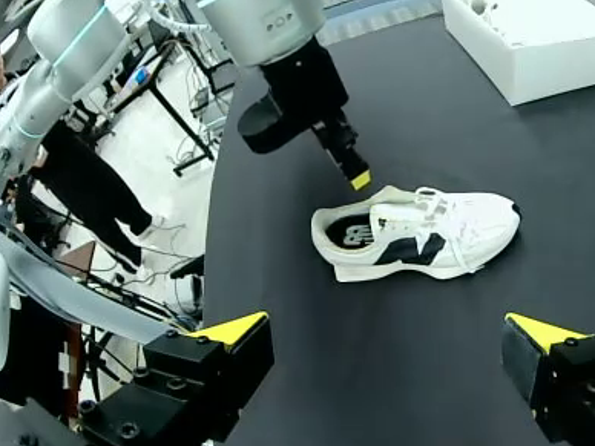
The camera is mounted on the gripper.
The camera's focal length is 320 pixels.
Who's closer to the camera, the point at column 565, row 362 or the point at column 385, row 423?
the point at column 565, row 362
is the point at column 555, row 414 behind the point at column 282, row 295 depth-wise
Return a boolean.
false
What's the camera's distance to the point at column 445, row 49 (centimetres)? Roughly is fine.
65 centimeters
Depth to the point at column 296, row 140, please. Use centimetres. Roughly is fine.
70 centimeters
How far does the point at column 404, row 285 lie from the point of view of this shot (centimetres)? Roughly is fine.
44 centimeters
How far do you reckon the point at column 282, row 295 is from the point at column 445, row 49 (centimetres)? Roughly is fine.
68 centimeters
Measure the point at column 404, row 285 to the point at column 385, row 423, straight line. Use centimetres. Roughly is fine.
20 centimeters
